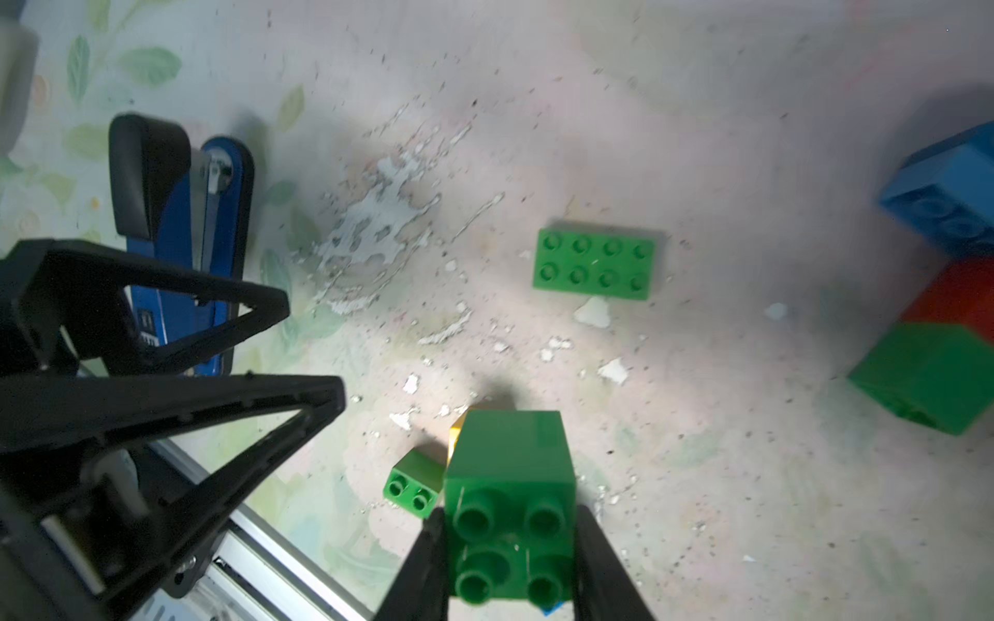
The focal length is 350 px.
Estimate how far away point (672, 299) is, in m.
0.209
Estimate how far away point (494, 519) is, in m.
0.076
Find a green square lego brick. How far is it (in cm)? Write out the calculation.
Pixel: (588, 264)
Edges: (535, 257), (652, 270)
Span in pixels = √((652 - 535)² + (270 - 257)²) = 118 px
Real span ≈ 6.4 cm
Depth = focal length × real span / span in pixels = 350 × 6.4 / 118 = 19.0 cm
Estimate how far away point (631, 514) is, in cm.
21.5
